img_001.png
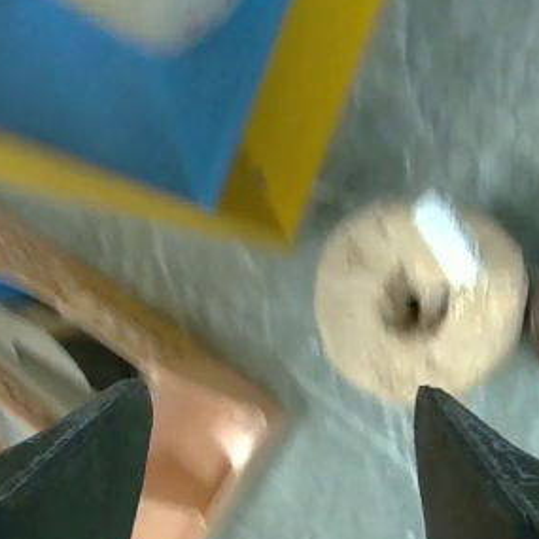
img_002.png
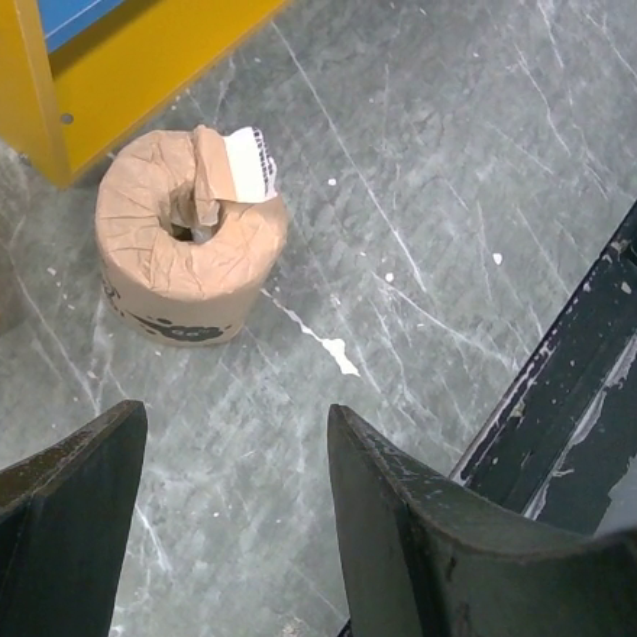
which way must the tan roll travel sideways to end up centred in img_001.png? Left.
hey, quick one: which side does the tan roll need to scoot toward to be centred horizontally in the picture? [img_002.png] Right.
